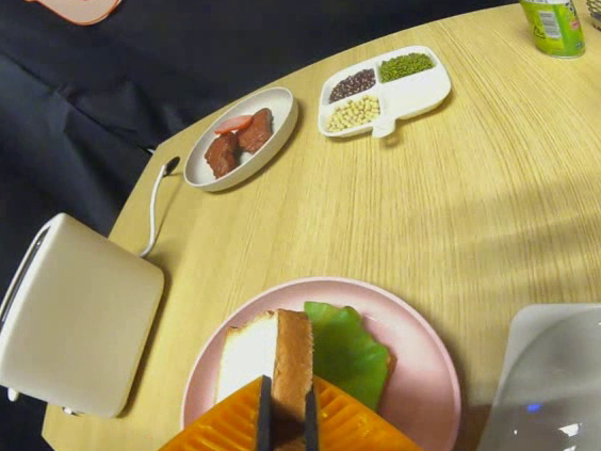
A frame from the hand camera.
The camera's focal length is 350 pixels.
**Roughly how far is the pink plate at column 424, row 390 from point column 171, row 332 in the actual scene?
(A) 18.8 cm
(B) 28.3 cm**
(B)

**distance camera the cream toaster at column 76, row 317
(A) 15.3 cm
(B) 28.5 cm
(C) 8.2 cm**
(B)

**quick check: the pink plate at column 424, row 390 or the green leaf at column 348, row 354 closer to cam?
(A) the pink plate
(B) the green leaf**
(A)

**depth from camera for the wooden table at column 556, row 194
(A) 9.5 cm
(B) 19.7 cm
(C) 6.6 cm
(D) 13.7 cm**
(B)

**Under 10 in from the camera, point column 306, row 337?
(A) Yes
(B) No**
(A)

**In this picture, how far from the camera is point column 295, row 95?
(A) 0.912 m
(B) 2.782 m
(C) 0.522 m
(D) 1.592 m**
(C)

